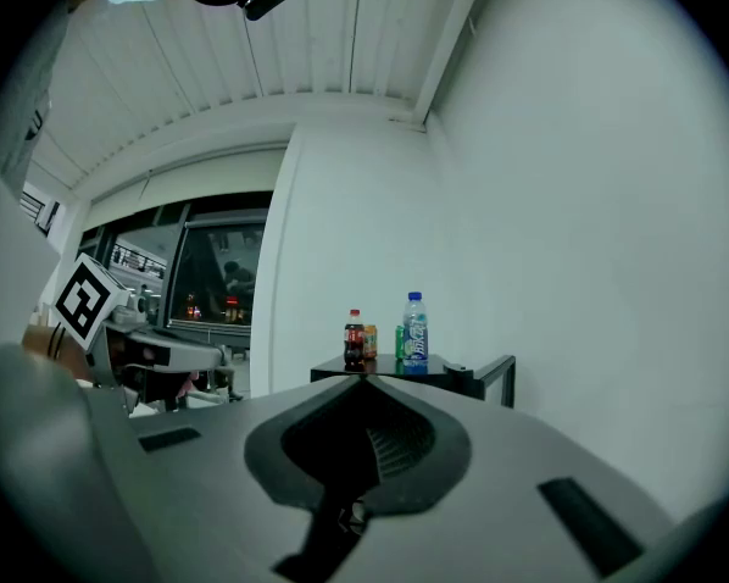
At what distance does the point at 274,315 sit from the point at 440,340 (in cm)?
80.7

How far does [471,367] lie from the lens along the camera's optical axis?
77.4cm

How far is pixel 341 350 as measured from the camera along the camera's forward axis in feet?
2.667

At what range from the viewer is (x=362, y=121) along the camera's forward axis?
112.6cm

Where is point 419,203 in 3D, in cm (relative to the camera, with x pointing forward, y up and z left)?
(99.9, 52.3, -32.7)

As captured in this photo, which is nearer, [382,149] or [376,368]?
[376,368]

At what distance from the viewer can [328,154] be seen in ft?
3.370

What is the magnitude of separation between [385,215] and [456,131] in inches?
29.87

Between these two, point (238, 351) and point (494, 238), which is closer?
point (494, 238)

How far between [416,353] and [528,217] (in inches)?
25.04

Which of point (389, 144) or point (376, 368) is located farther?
point (389, 144)

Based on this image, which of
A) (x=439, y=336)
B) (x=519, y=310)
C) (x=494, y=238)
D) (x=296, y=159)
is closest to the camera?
(x=519, y=310)

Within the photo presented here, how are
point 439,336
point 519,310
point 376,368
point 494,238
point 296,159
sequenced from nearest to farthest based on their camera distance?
1. point 376,368
2. point 519,310
3. point 494,238
4. point 439,336
5. point 296,159

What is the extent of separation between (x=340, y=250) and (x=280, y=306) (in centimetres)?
39.7

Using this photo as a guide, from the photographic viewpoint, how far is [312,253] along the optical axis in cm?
89.0

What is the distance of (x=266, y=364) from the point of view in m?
0.747

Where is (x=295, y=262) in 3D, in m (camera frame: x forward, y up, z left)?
(0.874, 0.141, 0.340)

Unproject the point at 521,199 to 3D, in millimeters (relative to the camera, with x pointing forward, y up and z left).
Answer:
(531, 353, -602)

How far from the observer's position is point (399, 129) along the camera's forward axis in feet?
3.731

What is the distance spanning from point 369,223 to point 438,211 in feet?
1.407

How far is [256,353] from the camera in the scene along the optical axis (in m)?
0.752

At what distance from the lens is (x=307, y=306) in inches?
33.03

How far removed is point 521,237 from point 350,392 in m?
0.798
